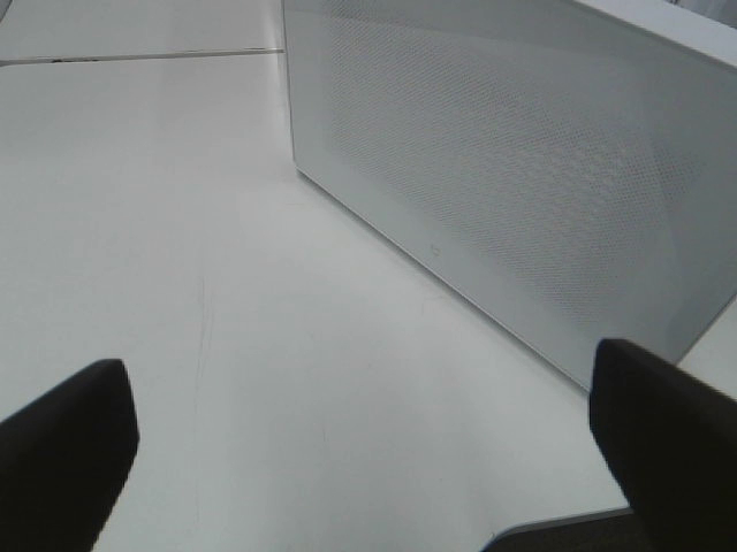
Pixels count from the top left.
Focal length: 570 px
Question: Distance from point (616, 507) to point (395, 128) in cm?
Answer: 29

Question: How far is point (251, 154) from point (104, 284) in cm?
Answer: 20

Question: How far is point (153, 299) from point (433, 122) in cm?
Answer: 26

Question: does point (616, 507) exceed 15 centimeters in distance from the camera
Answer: yep

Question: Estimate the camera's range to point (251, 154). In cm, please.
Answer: 58

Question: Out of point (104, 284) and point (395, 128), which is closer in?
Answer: point (395, 128)

